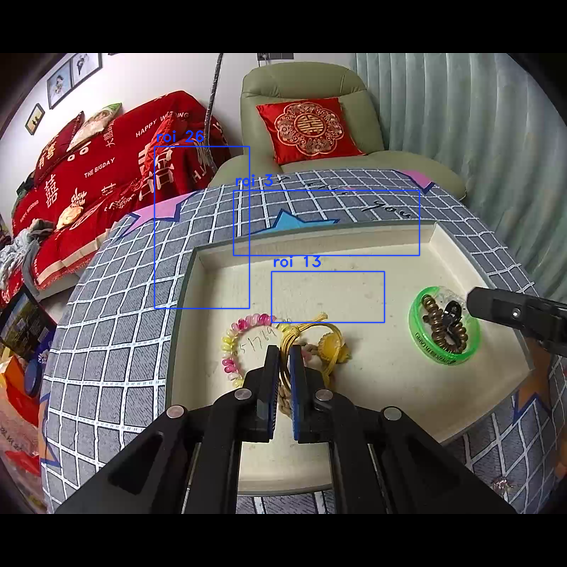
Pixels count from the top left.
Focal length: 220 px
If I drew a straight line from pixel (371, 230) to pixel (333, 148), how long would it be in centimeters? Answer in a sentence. Taking depth into account, pixel (371, 230) and pixel (333, 148) are 82.1 cm apart.
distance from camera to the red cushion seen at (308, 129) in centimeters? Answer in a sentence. Relative to the camera, the red cushion seen at (308, 129) sits at a depth of 76.0 cm.
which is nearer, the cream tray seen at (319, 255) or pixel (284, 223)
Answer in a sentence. Weighing the cream tray seen at (319, 255) against pixel (284, 223) for camera distance, the nearer is the cream tray seen at (319, 255).
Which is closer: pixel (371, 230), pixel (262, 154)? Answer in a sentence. Weighing pixel (371, 230) against pixel (262, 154) for camera distance, the nearer is pixel (371, 230).
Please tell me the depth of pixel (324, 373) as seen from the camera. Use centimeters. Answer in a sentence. Seen from the camera, pixel (324, 373) lies at a depth of 14.5 cm.
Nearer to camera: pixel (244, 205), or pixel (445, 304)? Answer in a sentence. From the camera's viewpoint, the closer of pixel (244, 205) and pixel (445, 304) is pixel (445, 304).
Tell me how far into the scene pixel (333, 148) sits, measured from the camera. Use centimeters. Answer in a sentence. The estimated depth of pixel (333, 148) from the camera is 79.2 cm.
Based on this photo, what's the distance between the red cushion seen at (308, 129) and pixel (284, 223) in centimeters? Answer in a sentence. Measured point to point, the red cushion seen at (308, 129) and pixel (284, 223) are 80.0 cm apart.
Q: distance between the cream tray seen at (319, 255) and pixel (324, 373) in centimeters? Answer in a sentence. In the real scene, the cream tray seen at (319, 255) and pixel (324, 373) are separated by 13.2 cm, point to point.
